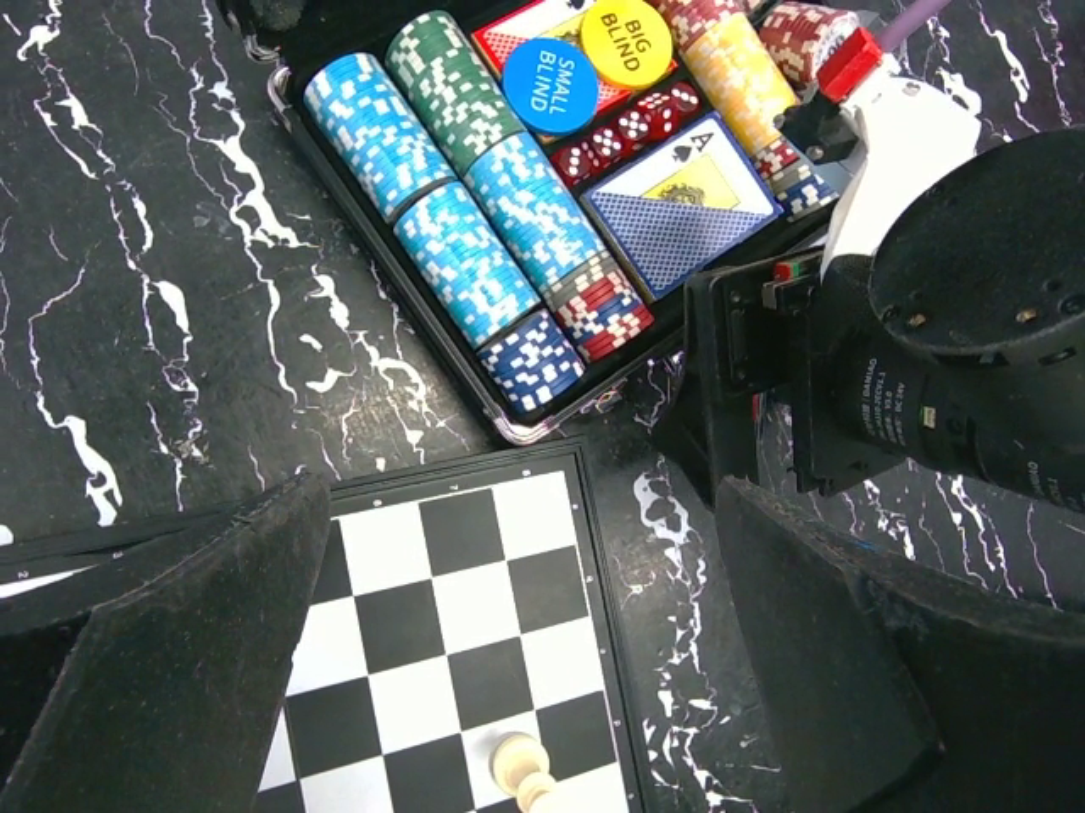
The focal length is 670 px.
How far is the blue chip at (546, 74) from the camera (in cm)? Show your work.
True size ~ 5.1 cm
Edge pixels: (529, 40), (574, 131)
Size in pixels = sqrt((574 - 529)**2 + (131 - 40)**2) = 102 px
Distance = focal length * true size / size in pixels = 670 * 5.1 / 102 = 33.5 cm
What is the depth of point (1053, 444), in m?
0.162
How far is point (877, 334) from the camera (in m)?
0.231
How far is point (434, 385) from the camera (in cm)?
33.5
